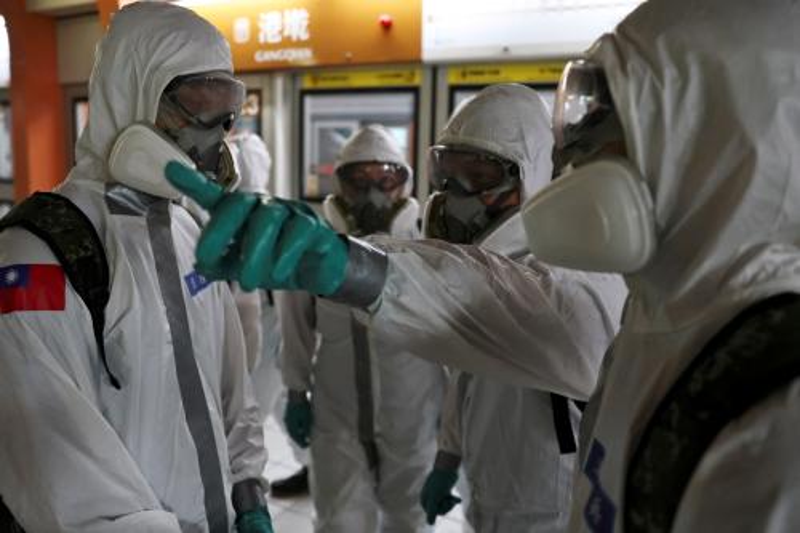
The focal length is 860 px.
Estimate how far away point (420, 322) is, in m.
1.22
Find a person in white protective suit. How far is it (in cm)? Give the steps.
Location: (485, 405)
Opposite edges: (495, 85), (511, 530)
Size in pixels = √((511 − 495)² + (530 − 85)²) = 445 px
Physical size ≈ 87.1 cm
Depth = focal length × physical size ÷ size in pixels = 860 × 87.1 ÷ 445 = 168.3 cm
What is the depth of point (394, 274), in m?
1.19
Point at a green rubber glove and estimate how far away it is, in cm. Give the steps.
Location: (263, 239)
Opposite edges: (165, 175), (343, 279)
Size in pixels = √((343 − 165)² + (279 − 175)²) = 206 px
Physical size ≈ 24.1 cm
Depth = focal length × physical size ÷ size in pixels = 860 × 24.1 ÷ 206 = 100.6 cm
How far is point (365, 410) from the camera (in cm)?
224.1
